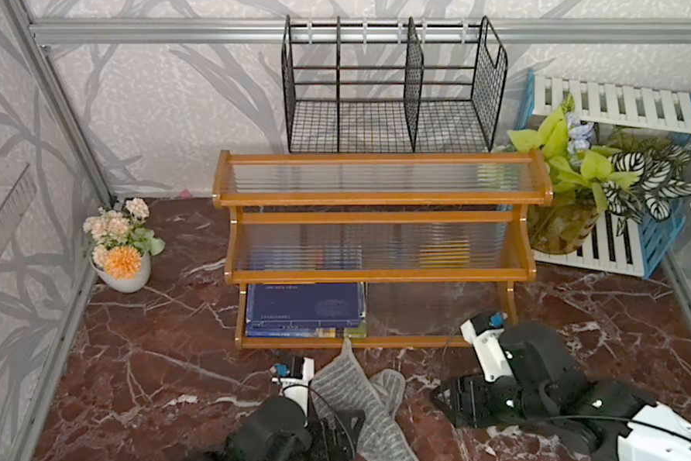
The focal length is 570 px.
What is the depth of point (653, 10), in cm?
95.9
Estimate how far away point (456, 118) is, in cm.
110.0
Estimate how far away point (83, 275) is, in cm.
116.1
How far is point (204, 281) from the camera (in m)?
1.093
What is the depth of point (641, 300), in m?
1.070
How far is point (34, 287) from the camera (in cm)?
101.5
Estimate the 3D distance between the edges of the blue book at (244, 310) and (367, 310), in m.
0.216
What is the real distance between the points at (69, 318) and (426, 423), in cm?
70.0
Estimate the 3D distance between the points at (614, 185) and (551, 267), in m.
0.268
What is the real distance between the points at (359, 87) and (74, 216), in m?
0.621
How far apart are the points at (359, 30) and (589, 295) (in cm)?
64.0
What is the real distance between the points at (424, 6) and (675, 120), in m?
0.471
